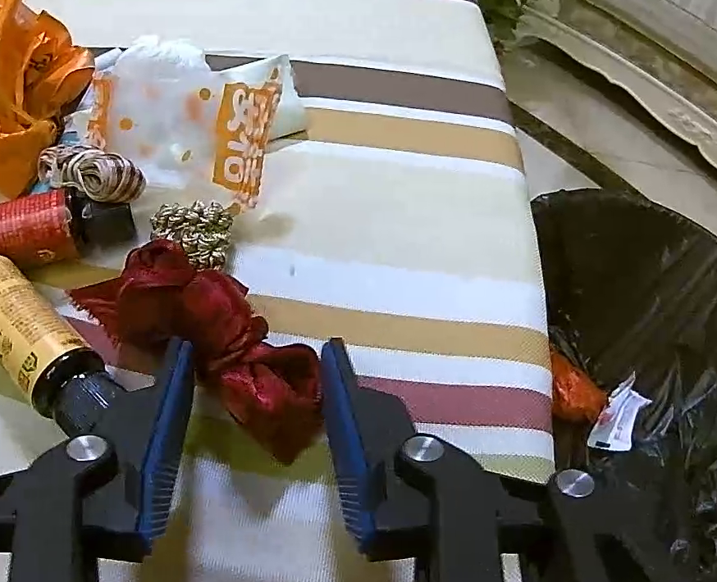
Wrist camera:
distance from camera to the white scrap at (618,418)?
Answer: 29.2 cm
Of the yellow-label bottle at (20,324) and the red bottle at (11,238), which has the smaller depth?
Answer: The yellow-label bottle
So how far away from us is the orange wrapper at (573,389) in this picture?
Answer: 31.8 cm
